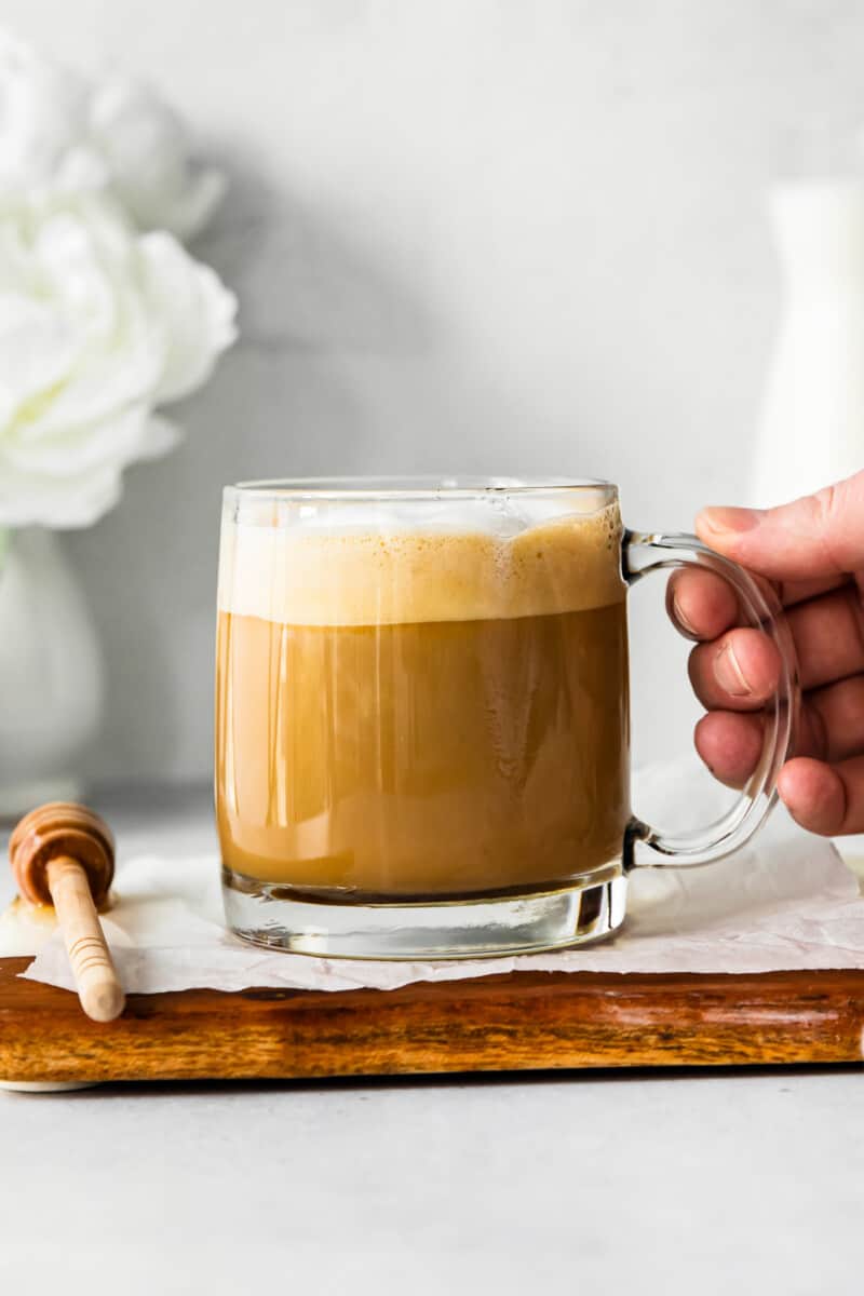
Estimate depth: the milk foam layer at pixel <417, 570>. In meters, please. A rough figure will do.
It's roughly 0.47 meters from the lens.
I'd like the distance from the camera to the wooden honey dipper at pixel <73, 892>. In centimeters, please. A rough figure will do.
Its depth is about 50 centimeters.
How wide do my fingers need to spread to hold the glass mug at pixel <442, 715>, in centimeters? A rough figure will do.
It measures about 12 centimeters.
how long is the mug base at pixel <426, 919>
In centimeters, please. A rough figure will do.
It comes to about 8 centimeters.
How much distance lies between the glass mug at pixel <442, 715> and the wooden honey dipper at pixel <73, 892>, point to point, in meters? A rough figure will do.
I'd say 0.09 meters.
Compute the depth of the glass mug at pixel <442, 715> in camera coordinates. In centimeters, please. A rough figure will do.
It's 47 centimeters away.
